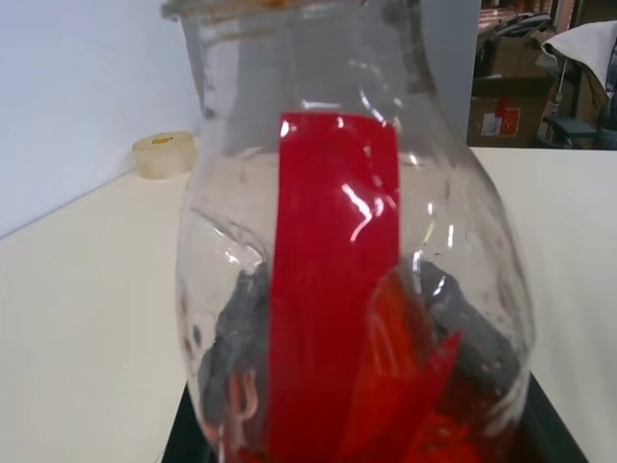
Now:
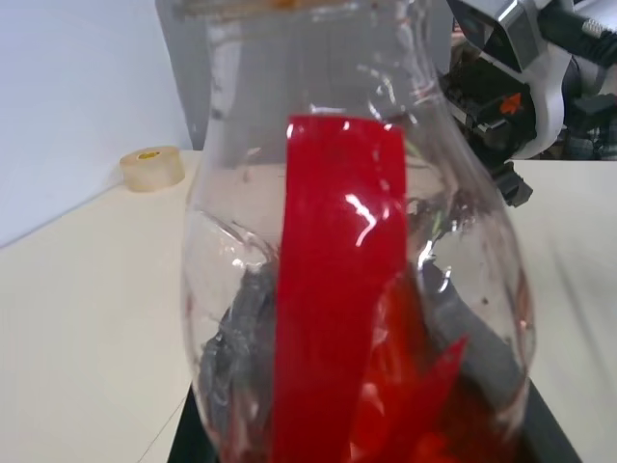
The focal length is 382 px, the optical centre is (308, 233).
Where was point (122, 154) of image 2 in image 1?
[135, 139]
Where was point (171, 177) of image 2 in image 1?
[185, 163]
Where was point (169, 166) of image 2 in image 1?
[183, 152]
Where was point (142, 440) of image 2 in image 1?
[152, 448]
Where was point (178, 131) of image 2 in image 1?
[193, 117]
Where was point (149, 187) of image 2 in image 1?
[163, 174]
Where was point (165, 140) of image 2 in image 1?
[179, 125]
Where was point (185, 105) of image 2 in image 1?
[200, 90]
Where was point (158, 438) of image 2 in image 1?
hidden
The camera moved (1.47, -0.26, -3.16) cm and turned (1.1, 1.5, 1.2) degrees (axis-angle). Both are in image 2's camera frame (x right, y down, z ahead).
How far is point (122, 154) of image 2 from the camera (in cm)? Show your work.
Same point in image 1: (135, 139)
Lens distortion: small
With the camera's turn undone = (135, 139) rotated by (-1.1, -1.5, -1.2) degrees = (122, 149)
Shift in y = 149 - 154 = -5 px, too small to triangulate
Estimated depth ≈ 72.2 cm
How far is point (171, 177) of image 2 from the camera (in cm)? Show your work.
Same point in image 1: (185, 163)
Lens distortion: small
With the camera's turn undone = (185, 163) rotated by (-1.1, -1.5, -1.2) degrees = (173, 173)
Shift in y = 173 - 177 = -4 px, too small to triangulate
Estimated depth ≈ 68.9 cm
